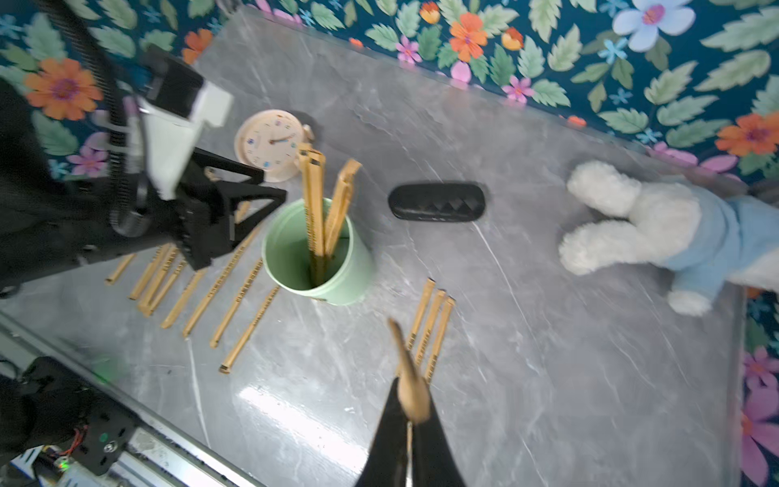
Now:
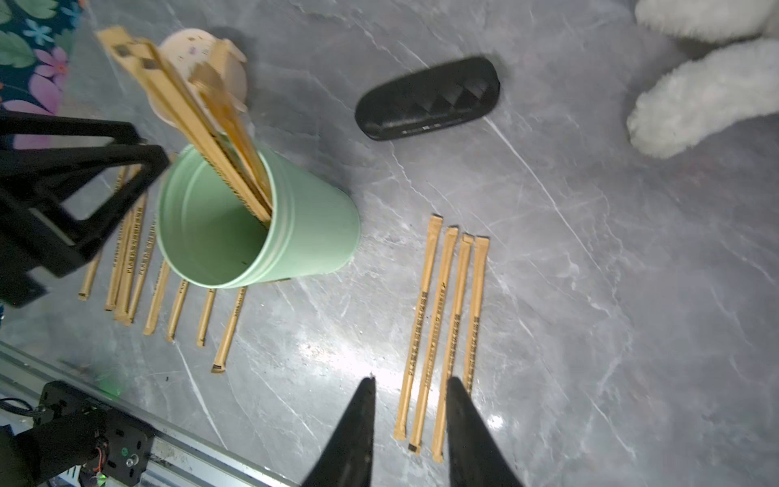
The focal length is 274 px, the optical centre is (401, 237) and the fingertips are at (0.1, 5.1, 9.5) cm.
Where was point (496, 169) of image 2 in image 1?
[475, 257]
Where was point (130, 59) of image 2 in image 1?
[305, 157]
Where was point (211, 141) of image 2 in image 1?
[319, 202]
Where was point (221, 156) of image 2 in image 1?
[319, 211]
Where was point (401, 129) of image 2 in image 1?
[418, 215]
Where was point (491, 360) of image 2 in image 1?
[455, 397]
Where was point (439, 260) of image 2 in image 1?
[428, 312]
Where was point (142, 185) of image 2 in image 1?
[269, 212]
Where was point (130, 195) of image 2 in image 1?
[261, 216]
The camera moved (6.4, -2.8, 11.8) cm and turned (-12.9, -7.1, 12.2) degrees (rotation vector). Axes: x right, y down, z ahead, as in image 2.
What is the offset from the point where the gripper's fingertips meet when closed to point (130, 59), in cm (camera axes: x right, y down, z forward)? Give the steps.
Same point in image 1: (305, 157)
Lens distortion: small
Corrected for the turn = (305, 157) rotated by (12.9, 7.1, -12.2) degrees = (313, 110)
Shift in x = 313 − 130 = 183 px
Pixels from centre = 313 − 401 = -88 px
Depth = (focal length × move right − pixels from centre × move ahead) / shift = (274 × 6.4 − (-88) × 11.8) / 183 = (1753.6 − (-1038.4)) / 183 = 2792 / 183 = 15.3 cm
Right of the camera ≈ -15.2 cm
Down from the camera ≈ -9.3 cm
From the fingertips = (right, down, depth) − fingertips = (-15.2, -9.3, 15.3) − (0.1, 5.1, 9.5) = (-15.3, -14.4, 5.8) cm
Between the fingers? no
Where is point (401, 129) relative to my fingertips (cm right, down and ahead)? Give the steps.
Same point in image 1: (418, 215)
Lens distortion: small
Corrected for the turn = (418, 215) rotated by (12.9, 7.1, -12.2) degrees = (442, 143)
Shift in x = 442 − 401 = 41 px
Pixels from centre = 442 − 401 = 41 px
Depth = (focal length × move right − pixels from centre × move ahead) / shift = (274 × 6.4 − 41 × 11.8) / 41 = (1753.6 − 483.8) / 41 = 1269.8 / 41 = 31.0 cm
Right of the camera ≈ -0.1 cm
Down from the camera ≈ -11.4 cm
From the fingertips = (right, down, depth) − fingertips = (-0.1, -11.4, 31.0) − (0.1, 5.1, 9.5) = (-0.2, -16.5, 21.5) cm
Between the fingers? no
